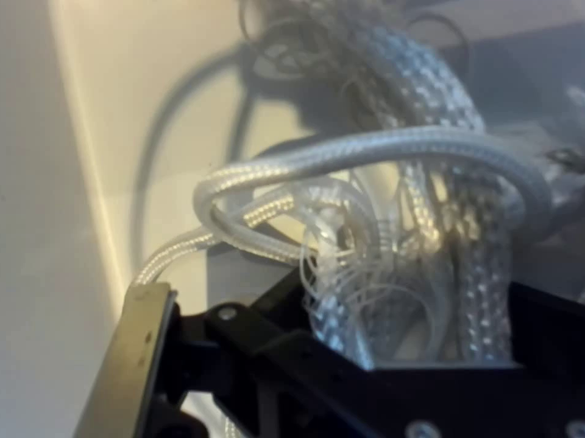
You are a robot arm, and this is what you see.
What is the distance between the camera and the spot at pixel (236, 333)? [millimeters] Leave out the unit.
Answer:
104
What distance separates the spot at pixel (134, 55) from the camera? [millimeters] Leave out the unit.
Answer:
180
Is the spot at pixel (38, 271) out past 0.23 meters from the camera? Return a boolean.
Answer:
False
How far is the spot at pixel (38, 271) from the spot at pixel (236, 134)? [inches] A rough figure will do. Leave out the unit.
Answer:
3
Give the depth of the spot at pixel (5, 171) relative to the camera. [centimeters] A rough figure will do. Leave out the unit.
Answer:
16
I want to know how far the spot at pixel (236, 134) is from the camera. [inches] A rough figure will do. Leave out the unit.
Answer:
7
